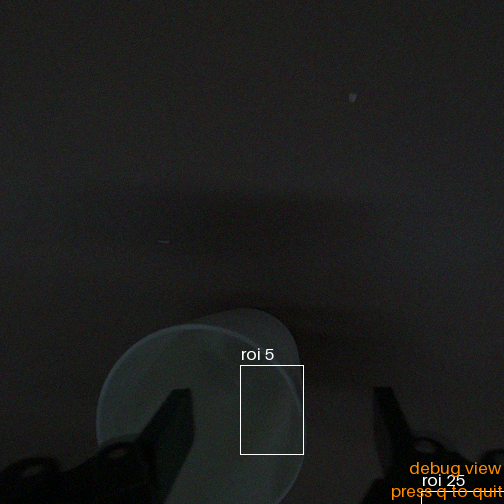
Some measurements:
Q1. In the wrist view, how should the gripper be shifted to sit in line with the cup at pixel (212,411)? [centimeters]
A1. The offset is 3.8 cm left and 2.5 cm down.

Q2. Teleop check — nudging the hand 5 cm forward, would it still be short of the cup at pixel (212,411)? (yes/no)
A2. no

